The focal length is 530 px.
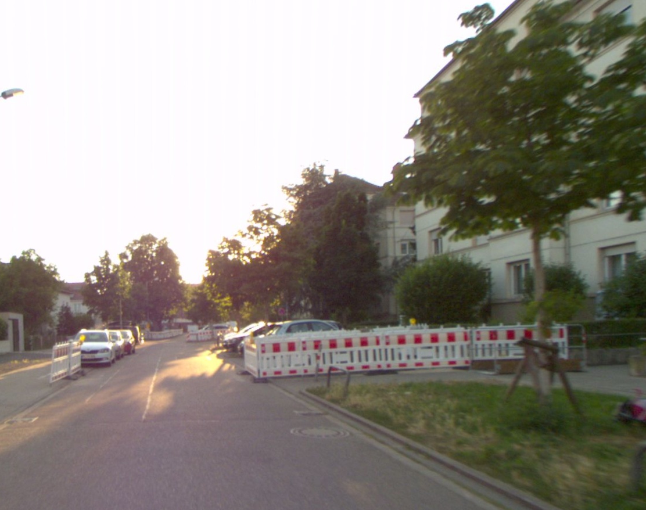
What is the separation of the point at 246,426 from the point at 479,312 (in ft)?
82.2

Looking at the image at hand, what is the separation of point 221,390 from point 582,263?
18006 millimetres

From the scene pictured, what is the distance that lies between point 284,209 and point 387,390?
146 feet

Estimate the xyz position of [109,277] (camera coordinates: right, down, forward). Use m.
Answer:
(-17.56, 1.56, 41.12)

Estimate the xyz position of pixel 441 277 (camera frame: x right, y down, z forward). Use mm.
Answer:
(4883, 1218, 27222)

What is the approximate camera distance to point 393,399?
10.2 metres

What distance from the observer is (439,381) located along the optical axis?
13435mm

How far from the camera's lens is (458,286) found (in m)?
27.3

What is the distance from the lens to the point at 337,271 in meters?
37.8

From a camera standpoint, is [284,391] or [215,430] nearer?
[215,430]

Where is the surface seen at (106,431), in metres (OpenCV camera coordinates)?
(-3.33, 2.71, 7.43)

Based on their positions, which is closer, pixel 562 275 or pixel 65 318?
pixel 562 275

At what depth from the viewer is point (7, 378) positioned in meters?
14.7

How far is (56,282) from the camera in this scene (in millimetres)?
45306

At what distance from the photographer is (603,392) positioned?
1123 centimetres

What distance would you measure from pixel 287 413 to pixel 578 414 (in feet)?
13.5

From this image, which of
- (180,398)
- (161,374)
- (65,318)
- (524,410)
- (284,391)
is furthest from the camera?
(65,318)

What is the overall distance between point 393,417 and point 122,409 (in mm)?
4927

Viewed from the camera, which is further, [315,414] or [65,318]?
[65,318]

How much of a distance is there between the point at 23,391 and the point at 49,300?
33.8m

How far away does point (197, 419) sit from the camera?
8528 millimetres

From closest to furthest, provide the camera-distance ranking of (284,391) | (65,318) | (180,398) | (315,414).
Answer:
(315,414)
(180,398)
(284,391)
(65,318)

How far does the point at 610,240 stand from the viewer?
24.3 m
